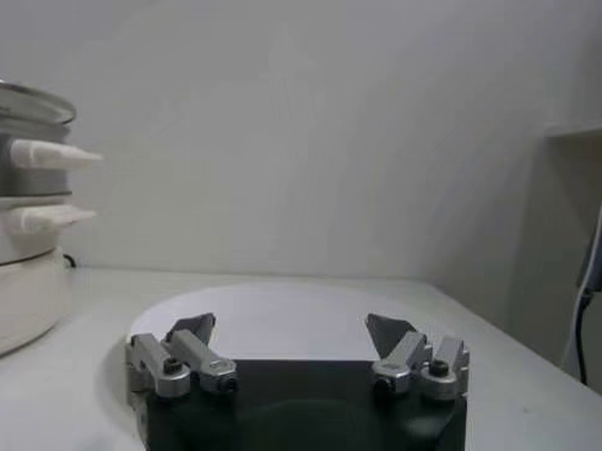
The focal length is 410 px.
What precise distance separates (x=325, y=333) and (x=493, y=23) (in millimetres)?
600

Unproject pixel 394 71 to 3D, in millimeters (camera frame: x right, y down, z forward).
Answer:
(156, -260, 701)

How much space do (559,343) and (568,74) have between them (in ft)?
1.59

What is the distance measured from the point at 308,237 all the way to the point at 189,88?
0.33m

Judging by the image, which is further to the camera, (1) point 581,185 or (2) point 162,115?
(1) point 581,185

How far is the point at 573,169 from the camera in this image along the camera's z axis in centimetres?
74.7

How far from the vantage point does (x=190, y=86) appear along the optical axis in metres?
0.68

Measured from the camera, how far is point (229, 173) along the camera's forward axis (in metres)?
0.70

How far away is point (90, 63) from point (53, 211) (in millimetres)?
427

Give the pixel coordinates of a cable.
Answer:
(579, 333)

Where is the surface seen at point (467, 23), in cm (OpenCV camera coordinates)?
(27.8, -33.7, 70.1)

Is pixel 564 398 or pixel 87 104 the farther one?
pixel 87 104

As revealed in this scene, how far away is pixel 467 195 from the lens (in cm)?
73.8

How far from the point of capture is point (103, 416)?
0.908 ft

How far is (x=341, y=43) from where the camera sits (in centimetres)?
68.9

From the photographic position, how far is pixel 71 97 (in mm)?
673

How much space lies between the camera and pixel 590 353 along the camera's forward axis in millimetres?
784
